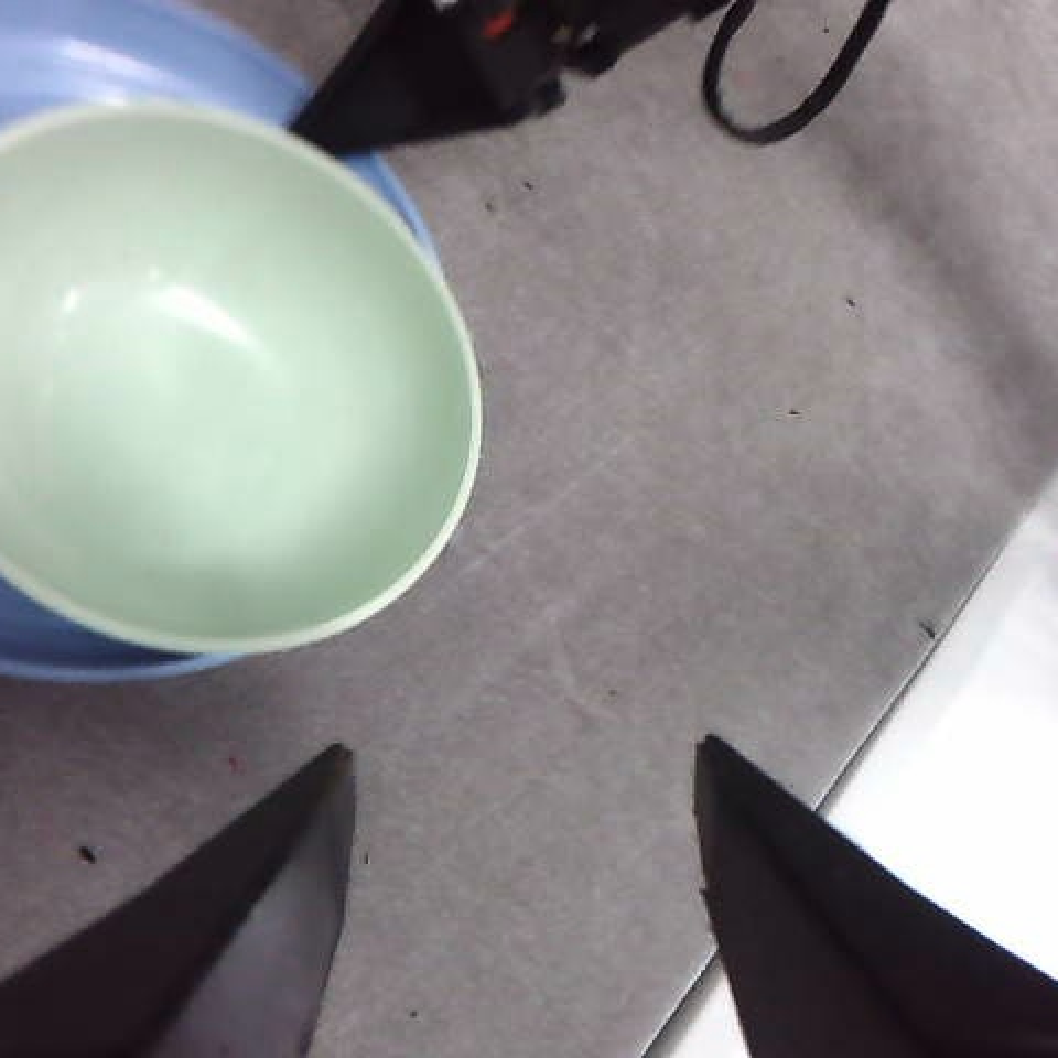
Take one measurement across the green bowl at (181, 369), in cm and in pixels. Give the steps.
Actual size: about 14.2 cm
Edges: (179, 106), (179, 649)
Apparent size = 649 - 106 = 543 px
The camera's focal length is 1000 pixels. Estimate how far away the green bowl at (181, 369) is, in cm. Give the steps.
Distance = focal length * actual size / apparent size = 1000 * 14.2 / 543 = 26.2 cm
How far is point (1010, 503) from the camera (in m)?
0.461
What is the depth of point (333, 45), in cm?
40.1
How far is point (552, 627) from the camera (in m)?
0.343
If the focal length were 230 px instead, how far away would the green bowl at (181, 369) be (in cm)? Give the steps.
Distance = focal length * actual size / apparent size = 230 * 14.2 / 543 = 6.0 cm
